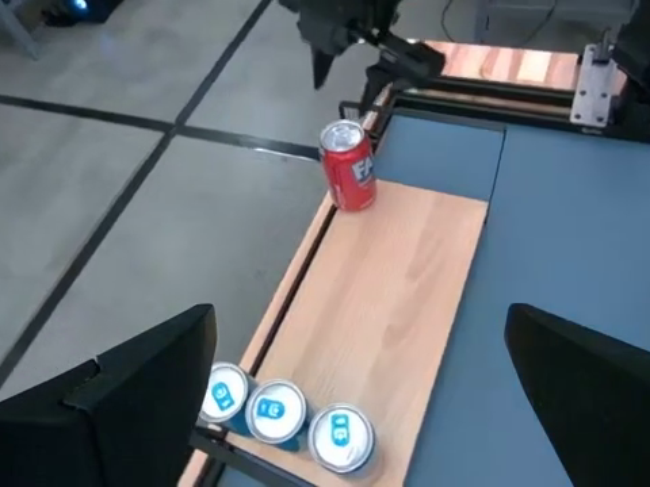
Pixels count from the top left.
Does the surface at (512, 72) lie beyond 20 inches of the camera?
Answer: yep
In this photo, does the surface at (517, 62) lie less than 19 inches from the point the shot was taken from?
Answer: nope
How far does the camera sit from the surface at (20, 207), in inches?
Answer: 83.0 inches
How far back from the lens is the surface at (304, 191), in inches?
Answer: 71.3 inches
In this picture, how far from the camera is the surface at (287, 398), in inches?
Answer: 14.9 inches
